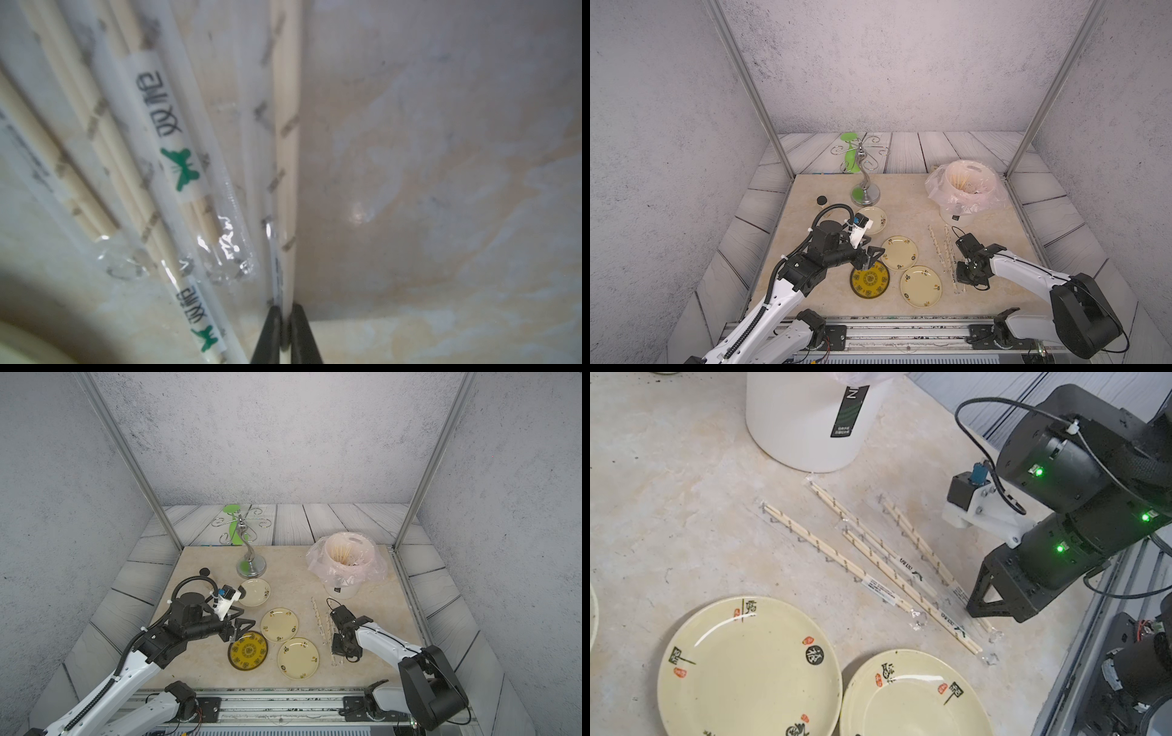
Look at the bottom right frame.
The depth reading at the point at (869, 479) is 0.52 m.
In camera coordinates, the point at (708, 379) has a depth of 0.50 m.
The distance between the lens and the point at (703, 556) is 0.36 m.
